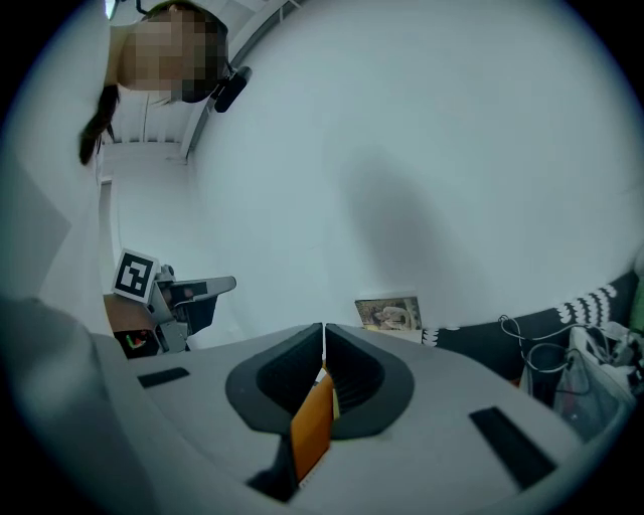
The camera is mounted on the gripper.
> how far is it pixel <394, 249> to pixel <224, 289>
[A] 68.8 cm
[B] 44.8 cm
B
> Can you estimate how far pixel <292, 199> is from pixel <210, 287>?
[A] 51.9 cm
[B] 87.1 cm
A
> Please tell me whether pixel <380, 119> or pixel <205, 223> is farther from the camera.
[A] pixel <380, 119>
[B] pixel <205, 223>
B
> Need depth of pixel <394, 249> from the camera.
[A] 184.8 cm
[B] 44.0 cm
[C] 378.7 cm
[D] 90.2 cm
B
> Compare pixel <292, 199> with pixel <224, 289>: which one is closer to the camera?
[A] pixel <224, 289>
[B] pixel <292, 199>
A
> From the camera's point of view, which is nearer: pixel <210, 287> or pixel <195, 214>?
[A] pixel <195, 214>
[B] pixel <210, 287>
B
